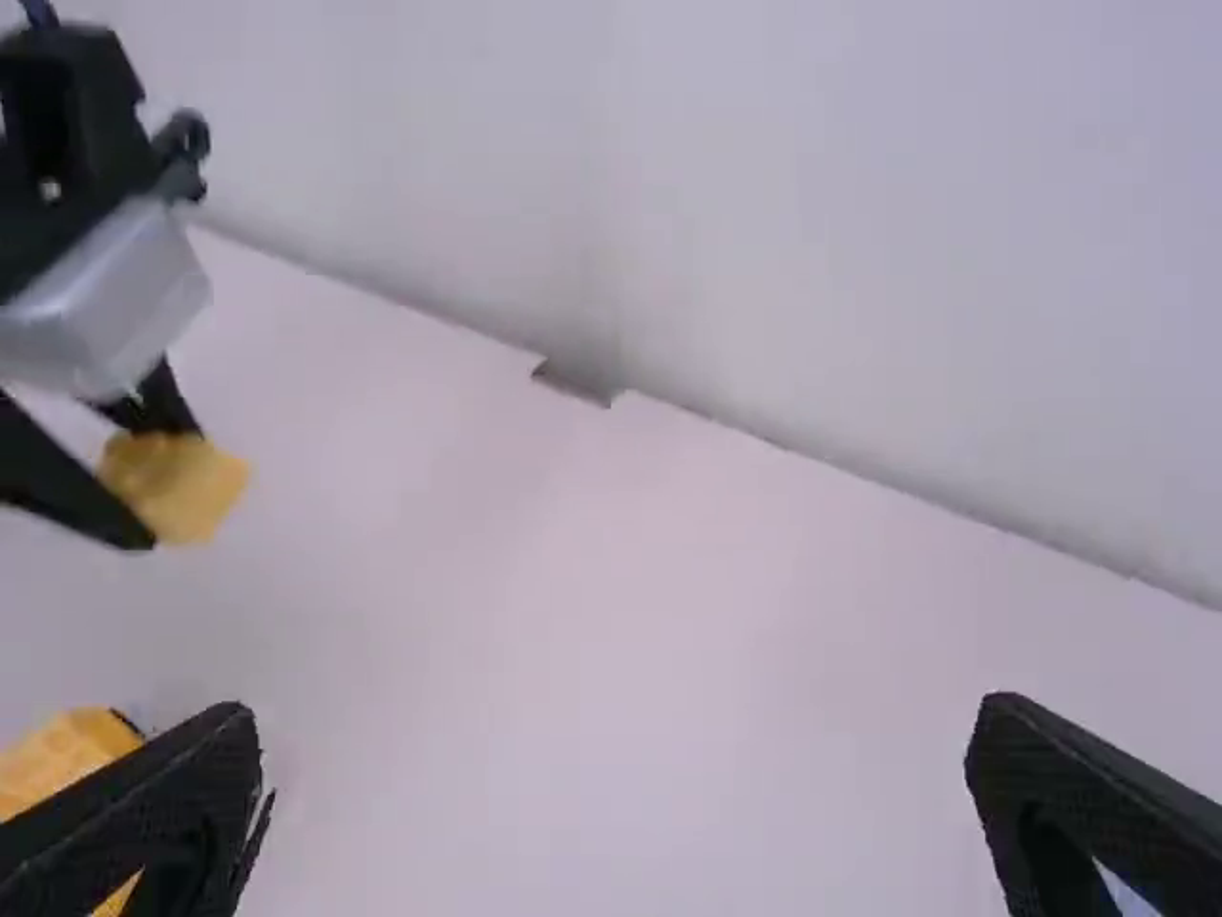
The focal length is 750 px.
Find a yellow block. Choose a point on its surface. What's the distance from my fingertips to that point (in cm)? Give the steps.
Where the fingertips would meet: pixel (618, 742), depth ≈ 9.5 cm
Yellow block: pixel (176, 482), depth ≈ 24.1 cm
Ahead = object depth - fingertip depth = 24.1 - 9.5 = 14.6 cm
Right of the fingertips ≈ -14.2 cm
Down from the fingertips ≈ -3.0 cm
Distance = sqrt(ahead^2 + right^2 + down^2) = sqrt(14.6^2 + (-14.2)^2 + (-3.0)^2) = 20.6 cm
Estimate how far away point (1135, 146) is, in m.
0.369
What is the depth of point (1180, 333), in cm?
41.0
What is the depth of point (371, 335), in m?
0.579
